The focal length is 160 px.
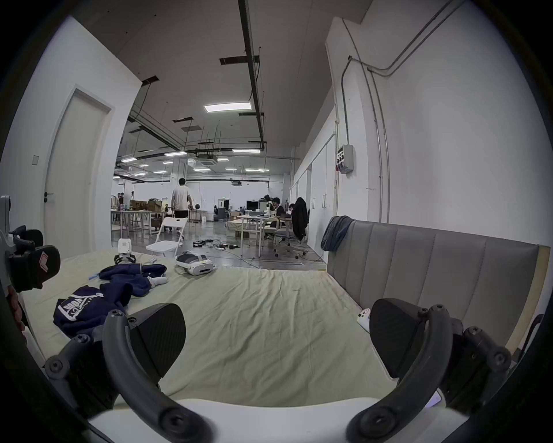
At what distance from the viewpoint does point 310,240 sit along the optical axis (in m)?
4.238

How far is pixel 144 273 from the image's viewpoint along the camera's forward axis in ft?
2.128

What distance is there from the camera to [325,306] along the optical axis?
2.075 ft

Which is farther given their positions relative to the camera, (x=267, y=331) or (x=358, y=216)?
(x=358, y=216)

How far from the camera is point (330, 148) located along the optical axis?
2771 millimetres

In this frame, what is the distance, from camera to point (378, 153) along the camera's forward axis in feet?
5.229

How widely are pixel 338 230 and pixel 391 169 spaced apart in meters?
1.431

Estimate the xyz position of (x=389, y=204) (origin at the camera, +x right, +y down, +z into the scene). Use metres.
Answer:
(1.323, -0.203, 1.623)

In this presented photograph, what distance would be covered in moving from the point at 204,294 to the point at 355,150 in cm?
224.6

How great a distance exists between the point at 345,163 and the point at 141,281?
2.331m

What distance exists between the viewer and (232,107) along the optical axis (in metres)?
3.243

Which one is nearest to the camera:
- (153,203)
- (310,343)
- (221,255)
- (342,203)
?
(310,343)

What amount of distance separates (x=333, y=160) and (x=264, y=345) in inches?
112.94

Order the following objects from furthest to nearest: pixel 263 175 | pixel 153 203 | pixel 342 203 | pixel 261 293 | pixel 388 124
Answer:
1. pixel 263 175
2. pixel 153 203
3. pixel 342 203
4. pixel 388 124
5. pixel 261 293

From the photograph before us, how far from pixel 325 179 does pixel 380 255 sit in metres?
2.897

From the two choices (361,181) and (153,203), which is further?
(153,203)

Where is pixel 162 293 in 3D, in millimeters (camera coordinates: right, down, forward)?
(-509, 318, 574)

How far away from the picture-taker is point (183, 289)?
2.161 feet

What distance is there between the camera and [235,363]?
311mm

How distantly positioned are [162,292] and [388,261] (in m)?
0.934

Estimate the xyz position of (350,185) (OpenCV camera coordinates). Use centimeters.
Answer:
(101.4, -49.6, 205.7)

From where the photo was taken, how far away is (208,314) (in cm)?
50.9

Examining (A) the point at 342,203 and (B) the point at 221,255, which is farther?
(B) the point at 221,255
